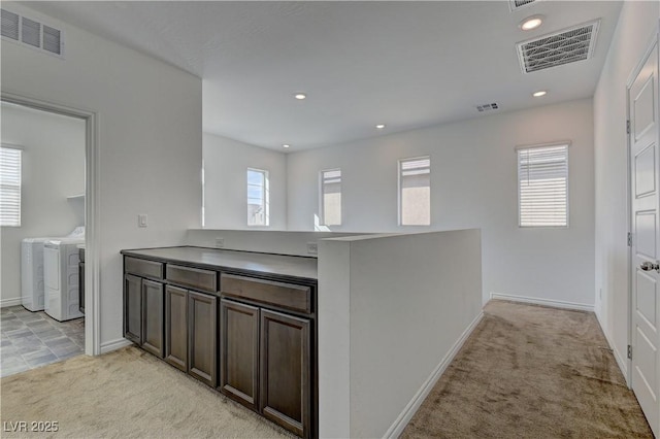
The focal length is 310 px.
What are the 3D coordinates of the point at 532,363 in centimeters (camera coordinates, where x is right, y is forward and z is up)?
(170, 260, -121)

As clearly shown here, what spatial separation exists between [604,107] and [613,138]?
2.14ft

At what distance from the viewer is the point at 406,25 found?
102 inches

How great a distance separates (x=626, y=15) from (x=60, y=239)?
247 inches

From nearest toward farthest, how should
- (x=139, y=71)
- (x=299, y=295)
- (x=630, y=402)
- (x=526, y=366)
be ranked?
(x=299, y=295), (x=630, y=402), (x=526, y=366), (x=139, y=71)

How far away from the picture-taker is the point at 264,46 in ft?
9.54

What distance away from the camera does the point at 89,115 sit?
2.68m

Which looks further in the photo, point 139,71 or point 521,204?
point 521,204

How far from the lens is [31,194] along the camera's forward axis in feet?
14.2

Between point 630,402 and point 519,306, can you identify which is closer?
point 630,402

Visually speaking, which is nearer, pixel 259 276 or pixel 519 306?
pixel 259 276

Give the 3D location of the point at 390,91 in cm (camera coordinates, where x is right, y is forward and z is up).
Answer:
(76, 391, 163)

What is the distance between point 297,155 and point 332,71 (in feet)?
12.8

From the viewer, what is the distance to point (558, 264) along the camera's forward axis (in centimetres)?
431

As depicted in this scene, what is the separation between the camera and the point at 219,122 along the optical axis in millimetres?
5074

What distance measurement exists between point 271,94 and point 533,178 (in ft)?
12.8

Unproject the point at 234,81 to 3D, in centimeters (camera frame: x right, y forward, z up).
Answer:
(-112, 363, 162)

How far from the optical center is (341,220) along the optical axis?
6547 millimetres

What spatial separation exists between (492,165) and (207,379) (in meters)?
4.71

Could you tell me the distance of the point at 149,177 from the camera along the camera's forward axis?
10.2ft

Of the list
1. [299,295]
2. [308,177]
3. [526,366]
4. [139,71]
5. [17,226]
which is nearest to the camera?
[299,295]

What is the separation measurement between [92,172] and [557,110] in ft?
18.3

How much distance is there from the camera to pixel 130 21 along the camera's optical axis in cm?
252
